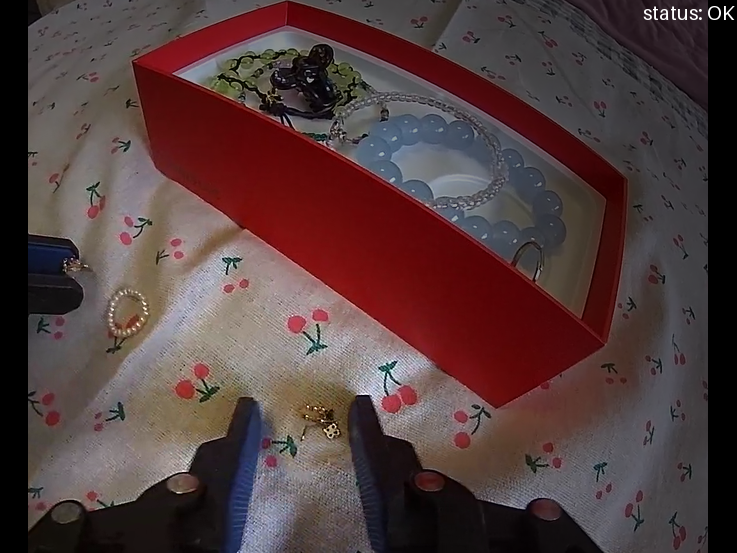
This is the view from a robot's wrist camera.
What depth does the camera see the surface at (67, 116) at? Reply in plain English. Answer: Measured from the camera, the surface at (67, 116) is 17 cm away.
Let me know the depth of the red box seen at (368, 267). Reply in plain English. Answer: In camera coordinates, the red box seen at (368, 267) has a depth of 12 cm.
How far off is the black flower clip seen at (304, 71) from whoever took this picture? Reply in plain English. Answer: The distance from the camera to the black flower clip seen at (304, 71) is 13 cm.
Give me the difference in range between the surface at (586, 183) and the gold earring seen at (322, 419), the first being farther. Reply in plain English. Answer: From the viewpoint, the surface at (586, 183) is farther than the gold earring seen at (322, 419) by approximately 3 cm.
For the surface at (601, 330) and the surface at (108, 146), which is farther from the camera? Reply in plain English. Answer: Comparing the surface at (601, 330) with the surface at (108, 146), the object at greater depth is the surface at (108, 146).
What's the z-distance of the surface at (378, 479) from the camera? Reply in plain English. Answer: From the look of it, the surface at (378, 479) is 8 cm from the camera.
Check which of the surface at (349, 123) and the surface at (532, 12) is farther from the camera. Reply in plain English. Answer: Checking the surface at (349, 123) against the surface at (532, 12), the farther from the camera turns out to be the surface at (532, 12).
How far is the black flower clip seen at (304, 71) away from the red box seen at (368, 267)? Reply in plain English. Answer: The distance of the black flower clip seen at (304, 71) from the red box seen at (368, 267) is about 7 cm.
